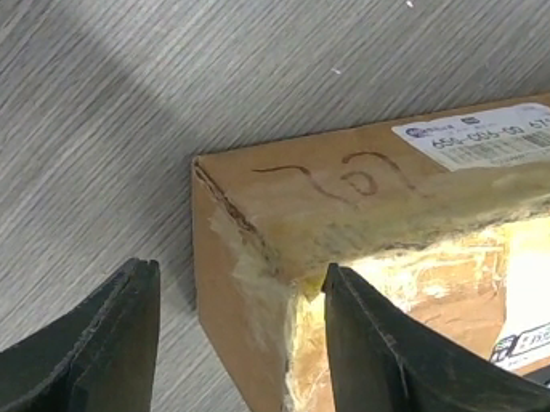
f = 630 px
### Relative to the box at (539,225), is the camera's pointing error a rightward one?
A) yes
B) no
B)

### To get the white label at (518,135) farther from the gripper, should someone slide it right or left in the camera image?
A) left
B) right
B)

